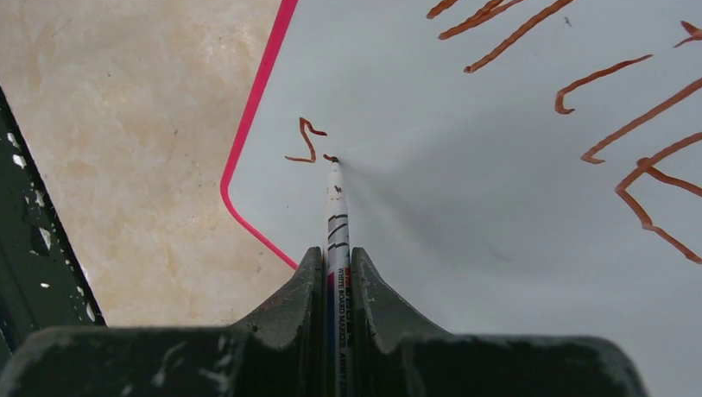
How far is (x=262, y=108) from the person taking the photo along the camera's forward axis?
188 mm

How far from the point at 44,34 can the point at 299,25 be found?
25.1 cm

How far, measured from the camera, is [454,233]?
0.17 m

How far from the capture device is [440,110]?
14.3 centimetres

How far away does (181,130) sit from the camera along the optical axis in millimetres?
282

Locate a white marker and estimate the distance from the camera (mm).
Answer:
(336, 205), 153 mm

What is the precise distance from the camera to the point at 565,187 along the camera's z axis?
0.14 metres

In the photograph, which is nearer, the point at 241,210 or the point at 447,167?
the point at 447,167

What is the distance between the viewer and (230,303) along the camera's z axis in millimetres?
284

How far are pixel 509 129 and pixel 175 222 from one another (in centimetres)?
24.5

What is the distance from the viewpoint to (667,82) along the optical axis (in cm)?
10.5

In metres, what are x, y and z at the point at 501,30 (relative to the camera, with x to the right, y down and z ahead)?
(0.047, -0.053, 0.118)

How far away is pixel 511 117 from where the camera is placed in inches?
5.19

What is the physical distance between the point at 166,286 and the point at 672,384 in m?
0.31

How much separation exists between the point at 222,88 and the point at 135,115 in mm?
69

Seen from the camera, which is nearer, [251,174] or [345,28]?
[345,28]

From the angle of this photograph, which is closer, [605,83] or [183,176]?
[605,83]

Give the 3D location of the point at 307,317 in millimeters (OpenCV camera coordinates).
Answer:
(-9, 25, 79)

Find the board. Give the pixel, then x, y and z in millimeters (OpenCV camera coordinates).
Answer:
(468, 184), at (49, -6, 156)
